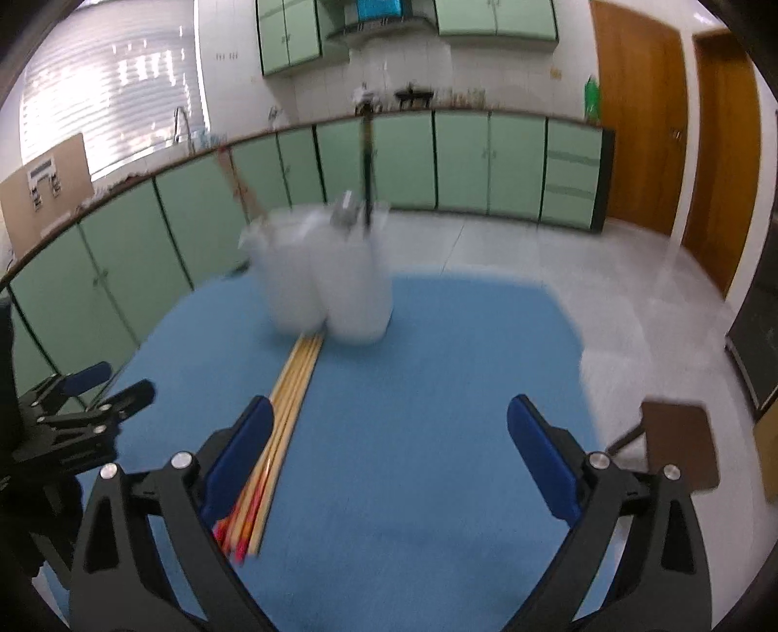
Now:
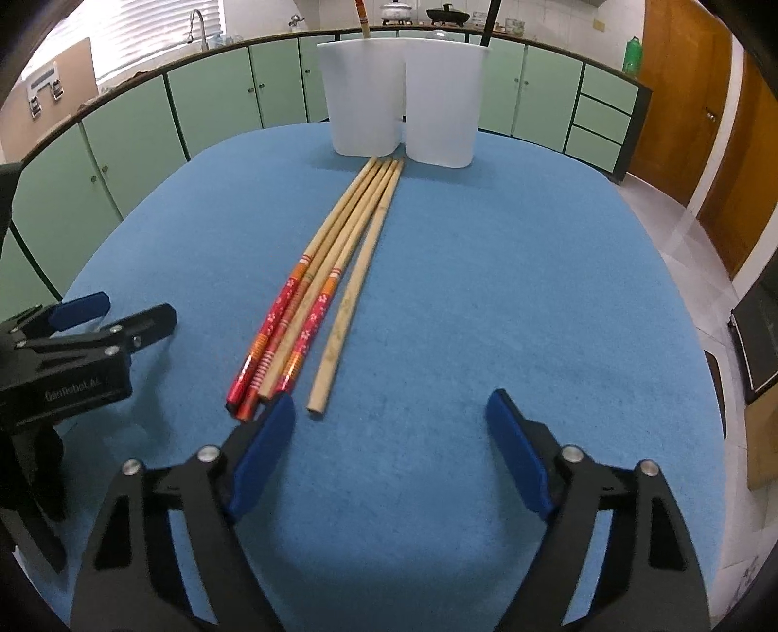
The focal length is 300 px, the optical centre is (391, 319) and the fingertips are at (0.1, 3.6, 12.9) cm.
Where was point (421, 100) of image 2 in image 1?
[328, 293]
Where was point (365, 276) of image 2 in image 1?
[279, 472]
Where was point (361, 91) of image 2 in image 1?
[278, 283]
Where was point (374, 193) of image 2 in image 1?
[294, 388]
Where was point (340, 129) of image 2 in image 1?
[273, 311]
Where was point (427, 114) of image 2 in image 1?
[334, 305]
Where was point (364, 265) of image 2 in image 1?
[280, 461]
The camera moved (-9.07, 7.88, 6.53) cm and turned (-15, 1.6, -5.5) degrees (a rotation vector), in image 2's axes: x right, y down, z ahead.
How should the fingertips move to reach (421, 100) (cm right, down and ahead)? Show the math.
Match in image 1: (328, 293)
Lens distortion: too large to triangulate
Estimated depth ~ 20.5 cm
Right of the camera ~ 2.6 cm
Down from the camera ~ -18.7 cm
Offset = (right, down, depth) - fingertips = (2.6, -18.7, 20.5) - (0.1, 3.6, 12.9) = (2.5, -22.3, 7.6) cm
Would the fingertips close on that exact spot? no
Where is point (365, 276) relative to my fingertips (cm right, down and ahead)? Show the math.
Match in image 1: (279, 472)
Lens distortion: too large to triangulate
Estimated depth ~ 16.6 cm
Right of the camera = (x - centre x) * depth / focal length = (365 - 391) * 16.6 / 300 = -1.4 cm
Down from the camera = (y - centre y) * depth / focal length = (276 - 319) * 16.6 / 300 = -2.4 cm
Offset = (right, down, depth) - fingertips = (-1.4, -2.4, 16.6) - (0.1, 3.6, 12.9) = (-1.5, -6.0, 3.7) cm
Would the fingertips close on that exact spot? no
